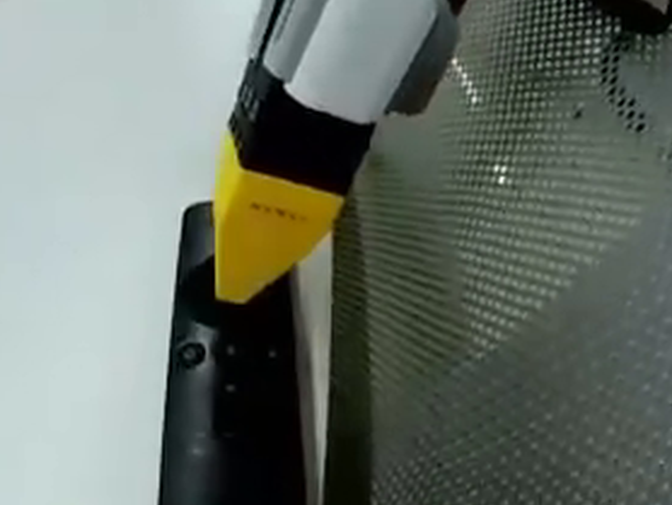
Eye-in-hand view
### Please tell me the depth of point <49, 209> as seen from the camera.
roughly 19.0cm

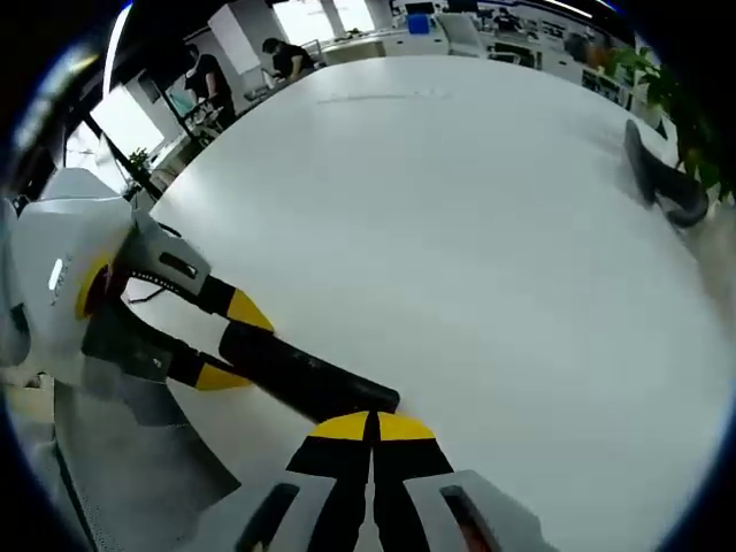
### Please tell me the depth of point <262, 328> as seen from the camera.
roughly 16.6cm

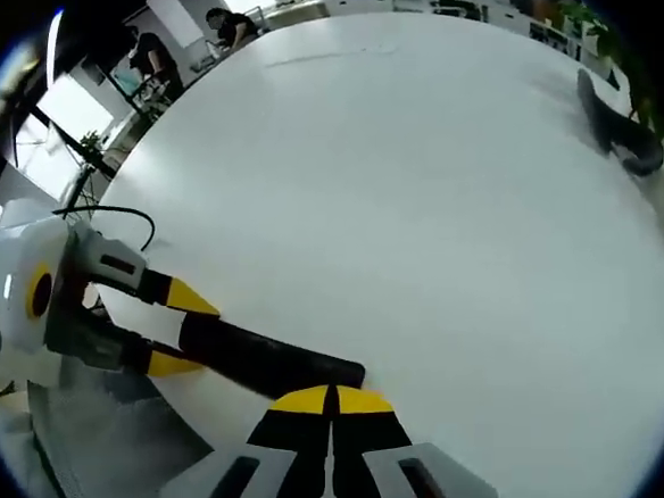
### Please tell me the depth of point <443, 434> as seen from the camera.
roughly 9.9cm

